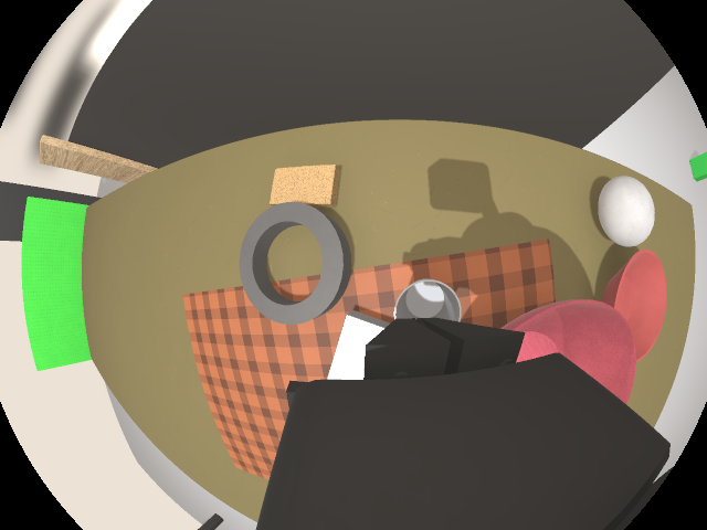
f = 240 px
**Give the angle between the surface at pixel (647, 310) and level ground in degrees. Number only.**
60

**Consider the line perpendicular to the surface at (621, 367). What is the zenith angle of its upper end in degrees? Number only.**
75

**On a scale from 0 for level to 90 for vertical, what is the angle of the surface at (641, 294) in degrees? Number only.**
60

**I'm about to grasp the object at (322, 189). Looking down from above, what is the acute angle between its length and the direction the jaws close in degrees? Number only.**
5

